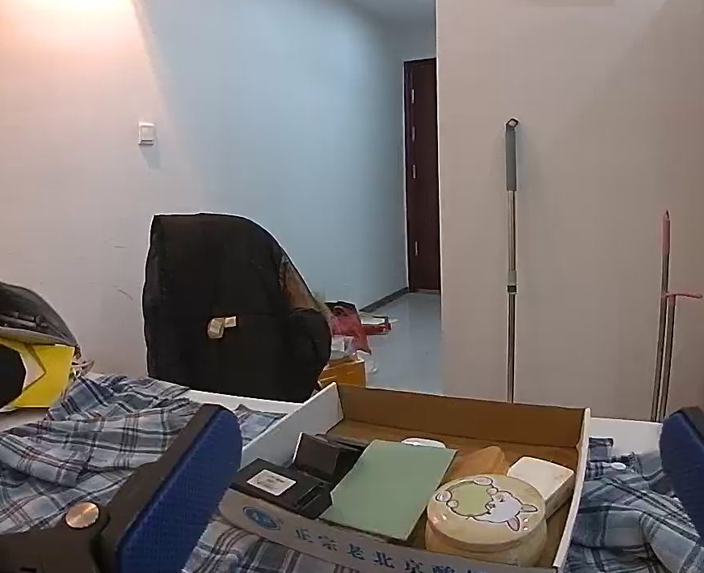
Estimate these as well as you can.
please estimate depth for the spot at pixel [668, 129]
a. 15.5 feet
b. 6.4 feet
c. 10.0 feet
d. 4.2 feet
Answer:
d.
the camera and the spot at pixel [574, 517] less than 1.3 feet apart?
a. No
b. Yes
Answer:
b.
Is it the case that the spot at pixel [449, 206] lies farther from the camera than the spot at pixel [696, 344]?
a. No
b. Yes
Answer:
b.
From where this photo was taken, how far away is the spot at pixel [208, 374]?
a. 5.2 feet
b. 7.5 feet
c. 10.9 feet
Answer:
a.
